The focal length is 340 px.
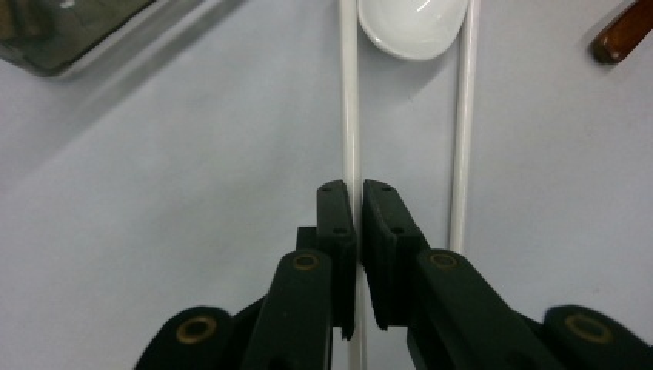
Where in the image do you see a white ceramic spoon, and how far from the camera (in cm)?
[411,25], 14.3 cm

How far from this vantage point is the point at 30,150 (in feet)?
0.45

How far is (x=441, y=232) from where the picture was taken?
146 millimetres

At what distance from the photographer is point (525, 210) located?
15.0 cm

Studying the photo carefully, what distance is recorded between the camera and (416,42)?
0.462ft

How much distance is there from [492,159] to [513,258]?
45 mm

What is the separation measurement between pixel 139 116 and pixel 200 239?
58 millimetres

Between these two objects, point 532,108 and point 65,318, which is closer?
point 65,318

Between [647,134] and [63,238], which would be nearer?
[63,238]

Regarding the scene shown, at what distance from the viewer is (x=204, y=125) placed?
0.14 m

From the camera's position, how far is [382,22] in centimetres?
13.8

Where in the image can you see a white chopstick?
(350,116)

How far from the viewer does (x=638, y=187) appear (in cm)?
15.4

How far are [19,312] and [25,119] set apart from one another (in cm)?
7.7

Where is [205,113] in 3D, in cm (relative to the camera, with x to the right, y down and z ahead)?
(-5.2, -3.1, 14.3)

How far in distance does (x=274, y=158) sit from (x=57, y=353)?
0.12 meters

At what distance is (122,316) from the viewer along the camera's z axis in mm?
134

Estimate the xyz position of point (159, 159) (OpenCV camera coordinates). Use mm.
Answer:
(-70, -11, 140)
